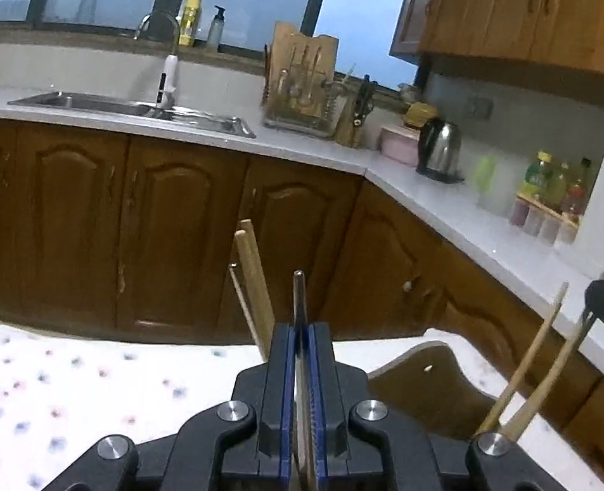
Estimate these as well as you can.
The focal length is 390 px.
Operator: Could you estimate how much farther point (417, 317) is from the camera than the white flowered cloth near (54, 390)?
Robot: 57.8 cm
Operator: Report the point-to-point distance between point (184, 250) and the sink near (130, 104).
Robot: 63.3 cm
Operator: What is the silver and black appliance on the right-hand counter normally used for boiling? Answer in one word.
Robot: Water
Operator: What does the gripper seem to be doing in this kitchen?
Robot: Gripping a thin stick-like utensil
Operator: I'm wondering how far the white flowered cloth near (54, 390) is from the kettle near (438, 146).
Robot: 137.1 cm
Operator: I need to know: is point (184, 250) over 67 cm from the camera? Reply YES or NO.
Robot: YES
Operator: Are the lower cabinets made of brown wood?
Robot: Yes, they are.
